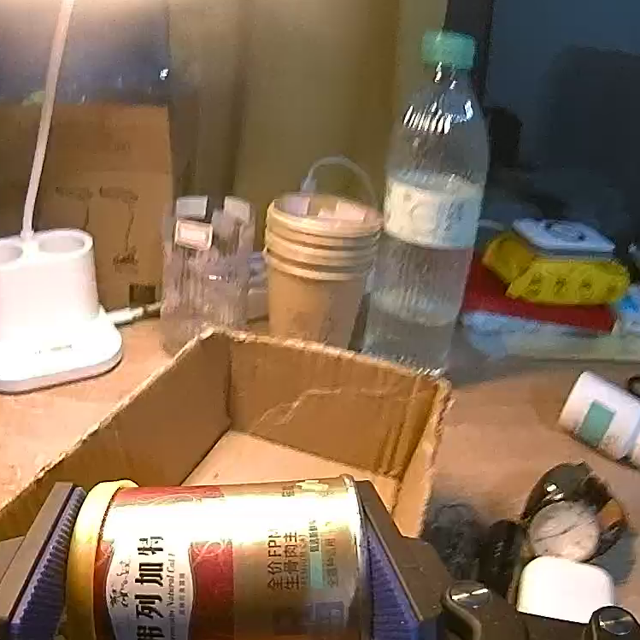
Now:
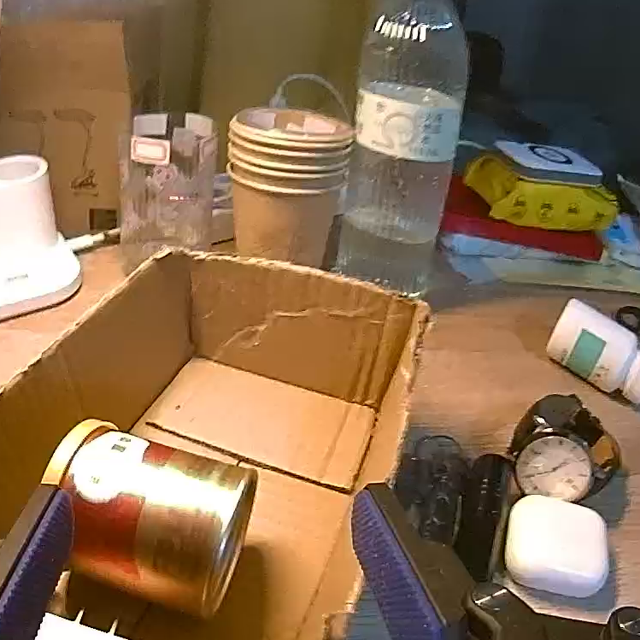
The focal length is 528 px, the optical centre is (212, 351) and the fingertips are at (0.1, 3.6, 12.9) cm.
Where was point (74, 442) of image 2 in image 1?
[104, 497]
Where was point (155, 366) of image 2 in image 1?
[195, 437]
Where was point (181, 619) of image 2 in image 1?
out of view
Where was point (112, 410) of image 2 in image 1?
[153, 476]
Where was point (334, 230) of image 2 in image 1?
[362, 311]
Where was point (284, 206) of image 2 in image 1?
[316, 290]
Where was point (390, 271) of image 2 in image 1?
[413, 349]
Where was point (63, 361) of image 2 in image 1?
[117, 432]
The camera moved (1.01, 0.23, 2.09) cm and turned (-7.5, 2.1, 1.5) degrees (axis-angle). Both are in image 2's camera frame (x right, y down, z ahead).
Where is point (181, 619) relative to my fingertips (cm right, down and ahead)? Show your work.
In image 1: out of view, so can't triangulate
Depth ≈ 17.3 cm
Right of the camera ≈ -1.1 cm
Down from the camera ≈ 9.7 cm
From the fingertips = (right, down, depth) - fingertips = (-1.1, 9.7, 17.3) - (0.1, 3.6, 12.9) = (-1.2, 6.1, 4.4) cm
Between the fingers? no
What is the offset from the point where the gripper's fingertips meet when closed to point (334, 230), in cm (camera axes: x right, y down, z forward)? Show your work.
In image 1: (362, 311)
Lens distortion: small
Corrected for the turn = (362, 311) rotated by (7.5, -2.1, -1.5) degrees = (342, 237)
Disparity in x = 342 - 334 = 8 px, too small to triangulate
Depth ≈ 34.3 cm
Right of the camera ≈ 8.2 cm
Down from the camera ≈ -8.2 cm
From the fingertips = (right, down, depth) - fingertips = (8.2, -8.2, 34.3) - (0.1, 3.6, 12.9) = (8.1, -11.8, 21.4) cm
Between the fingers? no
